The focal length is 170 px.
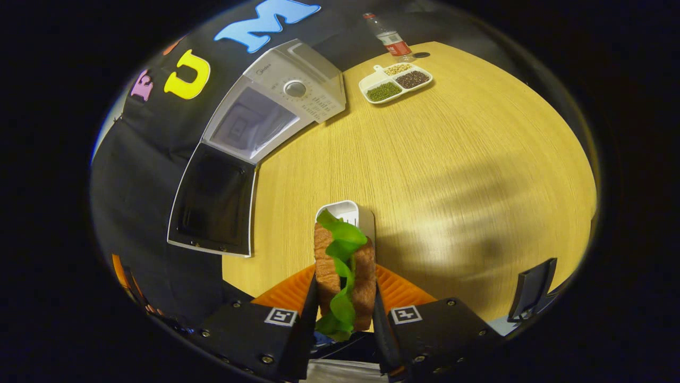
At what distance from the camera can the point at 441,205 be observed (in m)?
0.18

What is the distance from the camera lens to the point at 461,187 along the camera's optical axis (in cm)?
17.2

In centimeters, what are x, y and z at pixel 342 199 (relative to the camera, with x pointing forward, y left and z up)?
(28.0, -0.1, -0.9)

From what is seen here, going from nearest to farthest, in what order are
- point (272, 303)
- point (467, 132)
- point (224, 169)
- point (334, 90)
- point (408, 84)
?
point (272, 303)
point (467, 132)
point (408, 84)
point (334, 90)
point (224, 169)

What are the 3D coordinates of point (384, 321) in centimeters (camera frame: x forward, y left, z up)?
(6.4, -2.2, -7.4)

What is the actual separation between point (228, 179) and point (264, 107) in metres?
0.26

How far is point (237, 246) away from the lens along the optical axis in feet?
1.21

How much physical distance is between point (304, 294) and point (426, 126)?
0.923 feet

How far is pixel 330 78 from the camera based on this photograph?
32.5cm

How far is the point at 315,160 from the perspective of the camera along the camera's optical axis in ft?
1.18

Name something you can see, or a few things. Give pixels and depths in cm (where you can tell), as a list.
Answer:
- sandwich (342, 266)
- white microwave (289, 88): 25.9 cm
- small white tray (346, 211): 24.5 cm
- dark stand (531, 287)
- bottle (389, 39)

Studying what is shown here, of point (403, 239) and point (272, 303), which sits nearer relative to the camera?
point (272, 303)

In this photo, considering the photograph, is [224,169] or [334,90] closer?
[334,90]

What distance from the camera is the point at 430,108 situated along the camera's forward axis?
227 mm

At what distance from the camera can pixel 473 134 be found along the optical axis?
0.17 metres

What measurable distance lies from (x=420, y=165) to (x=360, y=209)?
0.359ft

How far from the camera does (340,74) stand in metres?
0.41

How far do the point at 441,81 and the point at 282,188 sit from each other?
45.5cm
